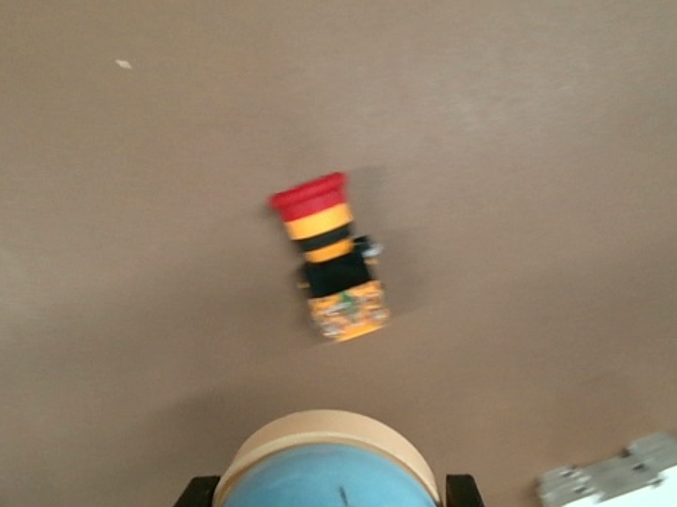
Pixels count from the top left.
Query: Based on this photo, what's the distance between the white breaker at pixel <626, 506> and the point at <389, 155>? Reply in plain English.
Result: The actual distance between the white breaker at pixel <626, 506> and the point at <389, 155> is close to 21.4 centimeters.
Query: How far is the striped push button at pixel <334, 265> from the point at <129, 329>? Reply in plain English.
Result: The distance of the striped push button at pixel <334, 265> from the point at <129, 329> is about 11.7 centimeters.
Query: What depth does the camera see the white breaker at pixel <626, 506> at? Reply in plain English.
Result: The depth of the white breaker at pixel <626, 506> is 26.8 centimeters.
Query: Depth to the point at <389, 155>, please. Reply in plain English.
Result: Seen from the camera, the point at <389, 155> lies at a depth of 29.0 centimeters.
